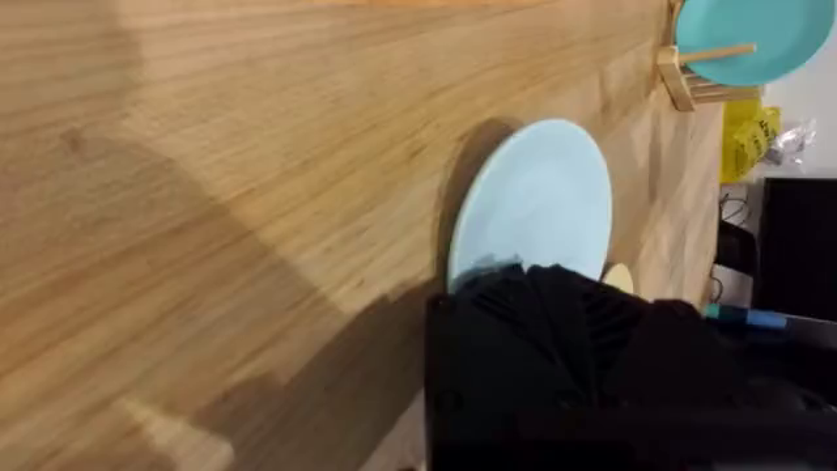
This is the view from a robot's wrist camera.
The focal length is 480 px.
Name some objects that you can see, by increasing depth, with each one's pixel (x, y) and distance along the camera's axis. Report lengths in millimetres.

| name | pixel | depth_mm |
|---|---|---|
| light wooden object | [220, 234] | 110 |
| turquoise plate | [543, 196] | 186 |
| light wooden object | [619, 276] | 360 |
| turquoise plate | [786, 33] | 398 |
| light wooden object | [687, 90] | 470 |
| yellow plastic bag | [750, 128] | 1764 |
| black monitor | [797, 275] | 2013 |
| clear plastic bag | [787, 148] | 2034 |
| blue marker | [769, 319] | 2164 |

